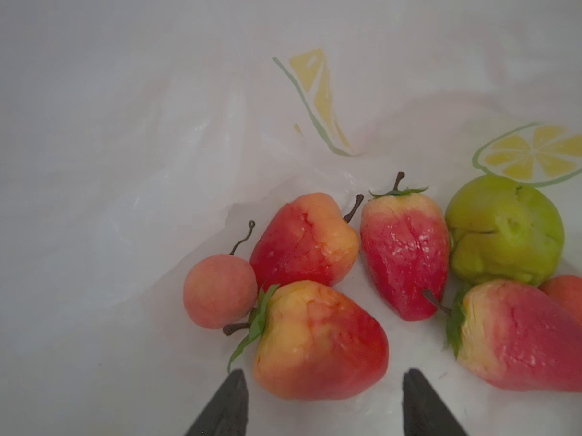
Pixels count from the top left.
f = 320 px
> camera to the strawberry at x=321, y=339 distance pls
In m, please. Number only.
0.161
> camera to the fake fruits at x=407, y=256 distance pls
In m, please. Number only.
0.196
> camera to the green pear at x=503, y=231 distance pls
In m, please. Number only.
0.188
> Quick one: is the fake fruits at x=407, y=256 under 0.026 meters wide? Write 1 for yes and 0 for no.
0
